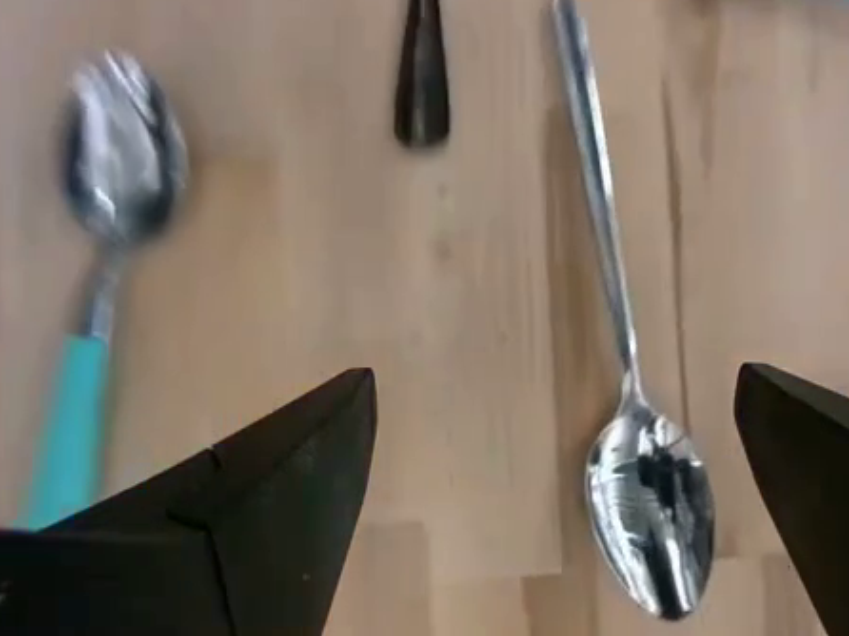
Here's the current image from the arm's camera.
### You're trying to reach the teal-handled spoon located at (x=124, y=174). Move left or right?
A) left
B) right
A)

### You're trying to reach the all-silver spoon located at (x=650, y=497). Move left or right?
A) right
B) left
A)

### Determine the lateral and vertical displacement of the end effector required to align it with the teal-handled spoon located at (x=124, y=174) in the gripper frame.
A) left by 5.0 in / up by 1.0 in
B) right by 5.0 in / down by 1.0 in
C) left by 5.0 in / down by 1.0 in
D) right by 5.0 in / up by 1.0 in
A)

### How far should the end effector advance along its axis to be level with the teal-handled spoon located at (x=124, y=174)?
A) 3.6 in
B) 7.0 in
A)

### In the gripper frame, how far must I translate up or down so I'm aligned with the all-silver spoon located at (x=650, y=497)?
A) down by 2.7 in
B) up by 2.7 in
A)

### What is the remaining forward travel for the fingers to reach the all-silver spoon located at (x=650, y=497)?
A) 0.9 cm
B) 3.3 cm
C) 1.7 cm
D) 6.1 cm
D)

